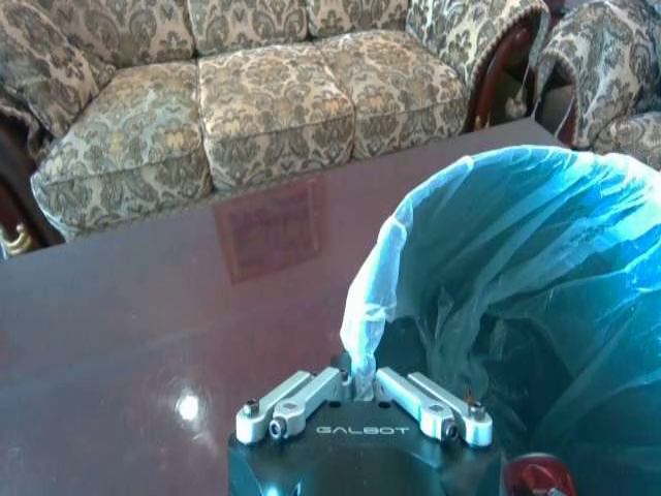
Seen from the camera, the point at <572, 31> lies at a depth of 1.24 m.
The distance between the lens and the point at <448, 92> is 1.38 m.
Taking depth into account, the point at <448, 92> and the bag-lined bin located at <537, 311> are 1.25 m apart.
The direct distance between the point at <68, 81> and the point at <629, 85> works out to 1.99 m.
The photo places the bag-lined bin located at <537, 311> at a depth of 0.29 m.
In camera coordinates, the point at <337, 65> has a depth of 1.47 m.
